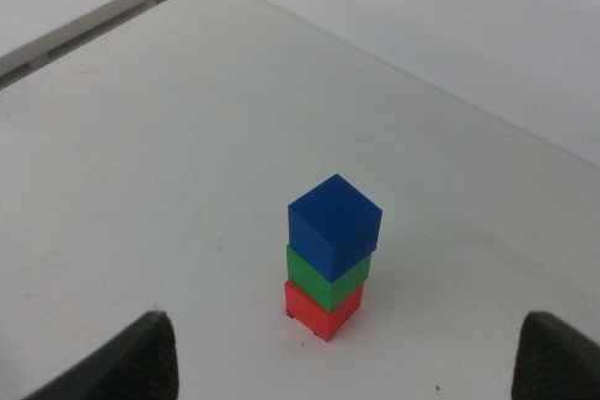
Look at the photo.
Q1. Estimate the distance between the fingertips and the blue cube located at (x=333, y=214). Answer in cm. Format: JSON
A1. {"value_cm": 28.3}

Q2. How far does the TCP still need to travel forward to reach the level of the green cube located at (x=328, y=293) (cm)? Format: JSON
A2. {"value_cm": 28.4}

